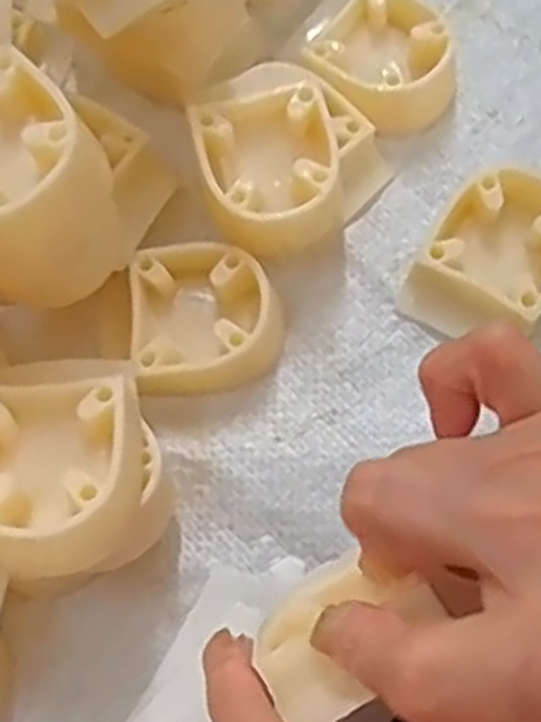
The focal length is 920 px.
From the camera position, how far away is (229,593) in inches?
11.42

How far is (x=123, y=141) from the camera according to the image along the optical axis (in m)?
0.316

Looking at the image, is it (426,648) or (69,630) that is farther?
(69,630)

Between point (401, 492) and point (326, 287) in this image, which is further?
point (326, 287)

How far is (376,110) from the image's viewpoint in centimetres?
33.2

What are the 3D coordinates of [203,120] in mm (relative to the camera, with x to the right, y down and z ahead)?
(-22, -79, 309)

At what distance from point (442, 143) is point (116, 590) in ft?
0.649

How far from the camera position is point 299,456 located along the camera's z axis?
303 mm

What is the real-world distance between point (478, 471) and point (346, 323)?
12.4 cm

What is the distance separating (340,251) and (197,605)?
132 mm

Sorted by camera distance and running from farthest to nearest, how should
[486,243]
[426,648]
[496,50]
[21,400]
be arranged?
[496,50], [486,243], [21,400], [426,648]

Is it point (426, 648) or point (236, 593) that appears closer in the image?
point (426, 648)

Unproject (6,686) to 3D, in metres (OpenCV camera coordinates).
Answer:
(-0.082, 0.102, 0.286)

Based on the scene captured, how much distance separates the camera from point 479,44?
358 millimetres

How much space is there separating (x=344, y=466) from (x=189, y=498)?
0.172 ft

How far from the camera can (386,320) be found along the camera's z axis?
322mm

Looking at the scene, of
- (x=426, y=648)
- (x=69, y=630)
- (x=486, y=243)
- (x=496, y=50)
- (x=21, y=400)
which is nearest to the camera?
(x=426, y=648)

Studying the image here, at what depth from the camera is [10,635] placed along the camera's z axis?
29.2cm

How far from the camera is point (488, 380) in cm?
21.5

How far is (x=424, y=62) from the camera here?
341mm

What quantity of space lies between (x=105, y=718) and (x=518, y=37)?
28.7cm

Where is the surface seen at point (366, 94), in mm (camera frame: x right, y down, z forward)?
(34, -94, 330)

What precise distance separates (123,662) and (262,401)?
95mm
